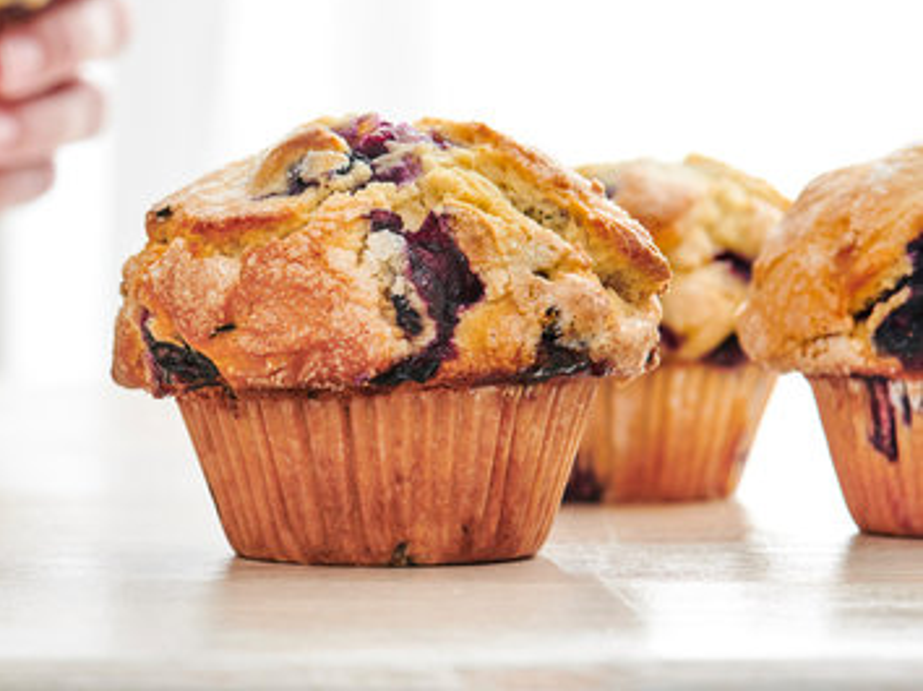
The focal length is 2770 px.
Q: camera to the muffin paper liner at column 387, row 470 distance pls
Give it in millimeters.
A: About 445 millimeters
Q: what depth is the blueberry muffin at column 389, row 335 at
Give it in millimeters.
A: About 431 millimeters
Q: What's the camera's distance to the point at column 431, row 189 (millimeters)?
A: About 443 millimeters
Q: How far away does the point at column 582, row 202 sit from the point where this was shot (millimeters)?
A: About 448 millimeters
